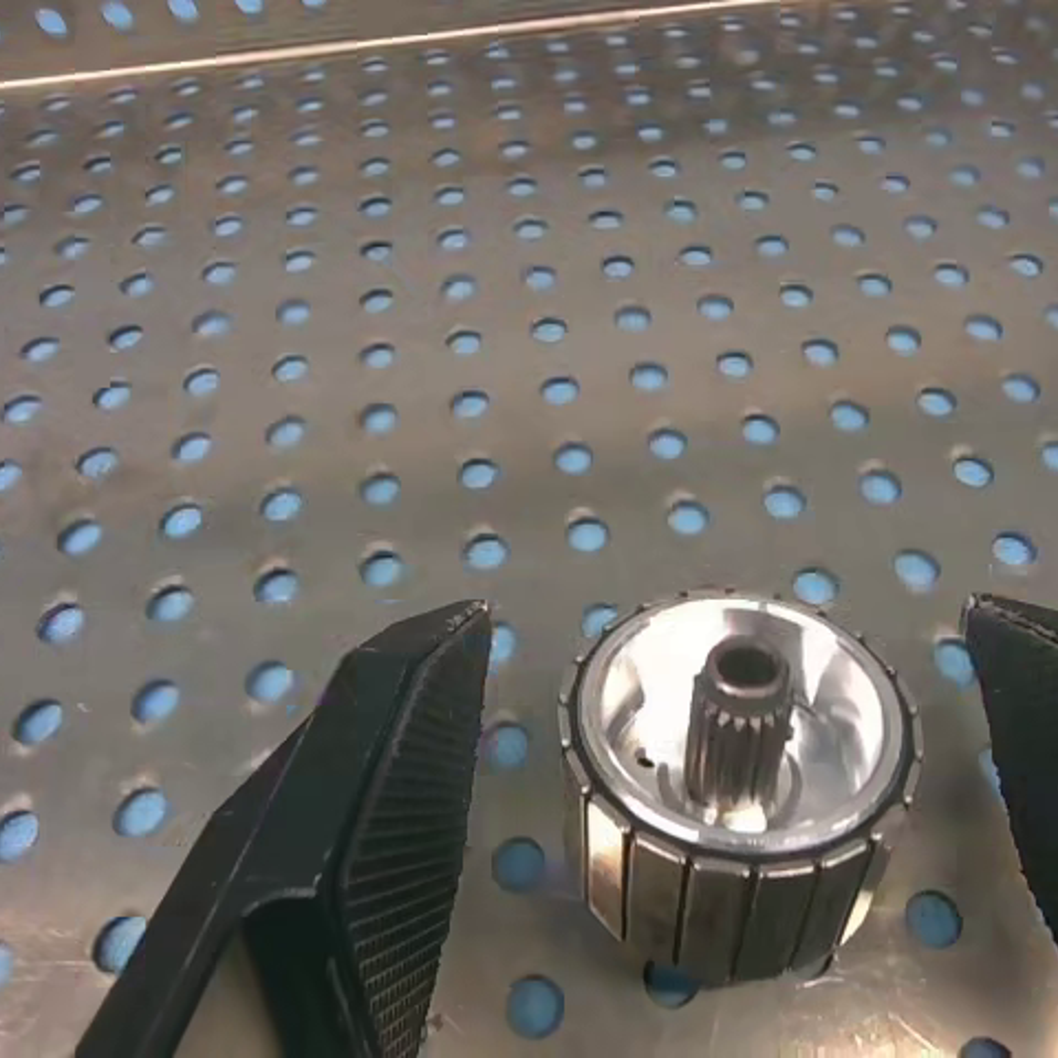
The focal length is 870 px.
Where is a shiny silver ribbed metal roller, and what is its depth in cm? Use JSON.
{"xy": [743, 748], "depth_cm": 8.8}
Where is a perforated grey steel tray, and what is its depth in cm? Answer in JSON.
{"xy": [358, 314], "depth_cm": 18.4}
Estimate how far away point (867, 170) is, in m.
0.215
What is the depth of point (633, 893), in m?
0.091
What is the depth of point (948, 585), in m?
0.142
